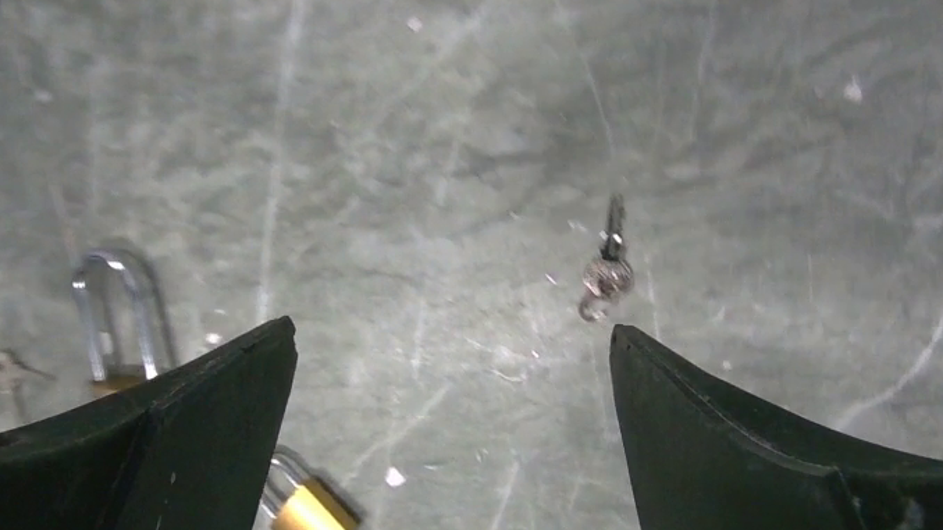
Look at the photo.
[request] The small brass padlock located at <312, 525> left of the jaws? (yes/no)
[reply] Yes
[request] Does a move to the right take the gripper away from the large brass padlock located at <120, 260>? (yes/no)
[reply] Yes
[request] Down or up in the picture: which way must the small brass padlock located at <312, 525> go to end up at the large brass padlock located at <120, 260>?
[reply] up
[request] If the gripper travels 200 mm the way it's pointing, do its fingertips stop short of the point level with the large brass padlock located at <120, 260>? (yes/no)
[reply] No
